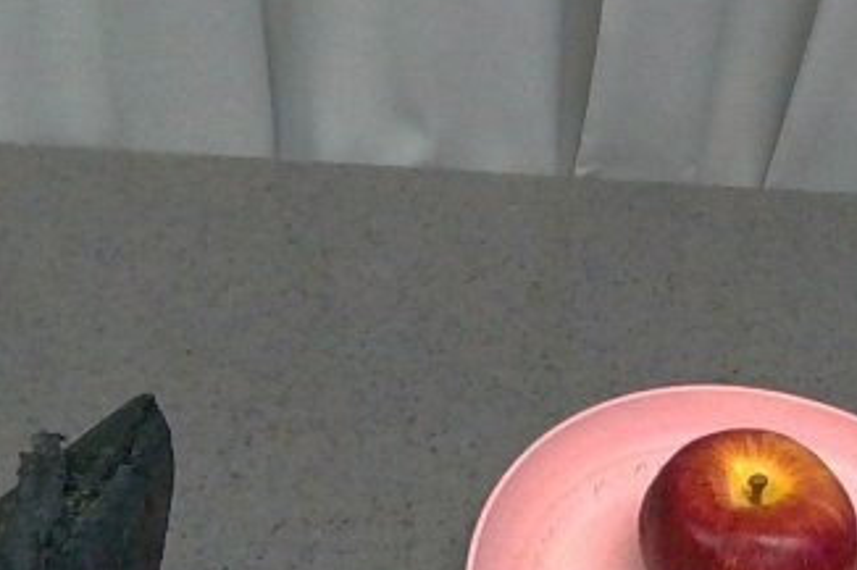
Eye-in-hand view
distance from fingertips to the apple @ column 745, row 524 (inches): 10.9
